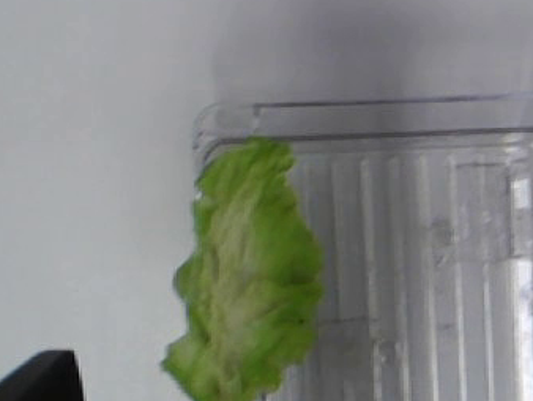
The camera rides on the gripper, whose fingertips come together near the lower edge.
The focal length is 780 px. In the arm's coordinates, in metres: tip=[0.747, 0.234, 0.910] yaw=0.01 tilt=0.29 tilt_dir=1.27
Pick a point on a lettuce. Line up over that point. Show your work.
Lettuce: at (249, 288)
Going straight down, the gripper lands at: (266, 244)
Offset right in the image ≈ -0.006 m
Offset up in the image ≈ -0.014 m
Image right, in the arm's axes = (cos(yaw), sin(yaw)) = (cos(0.01), sin(0.01)) = (1.000, 0.010)
Image up, in the arm's axes = (-sin(yaw), cos(yaw)) = (-0.010, 1.000)
Move = offset right × image right + offset up × image up = -0.006 × (1.000, 0.010) + (-0.014) × (-0.010, 1.000) = (-0.006, -0.014) m
Target = tip + move = (0.747, 0.234) + (-0.006, -0.014) = (0.741, 0.220) m
Distance to move = √((-0.006)² + (-0.014)²) = 0.015 m
Already lined up (within 0.02 m)? 0.015 < 0.02, so yes
